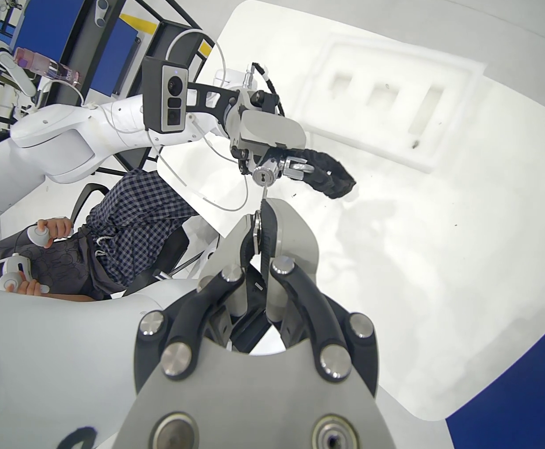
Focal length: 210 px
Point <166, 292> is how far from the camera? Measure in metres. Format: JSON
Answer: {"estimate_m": 0.452}
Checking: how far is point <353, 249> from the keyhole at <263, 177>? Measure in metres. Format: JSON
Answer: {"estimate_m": 0.363}
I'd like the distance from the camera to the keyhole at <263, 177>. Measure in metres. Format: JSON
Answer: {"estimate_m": 0.164}
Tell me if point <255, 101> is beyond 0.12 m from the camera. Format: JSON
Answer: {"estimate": true}
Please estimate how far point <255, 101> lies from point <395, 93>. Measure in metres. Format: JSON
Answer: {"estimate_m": 0.347}
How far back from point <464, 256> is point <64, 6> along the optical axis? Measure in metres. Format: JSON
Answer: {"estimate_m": 0.643}
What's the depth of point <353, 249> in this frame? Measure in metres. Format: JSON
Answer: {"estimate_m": 0.464}
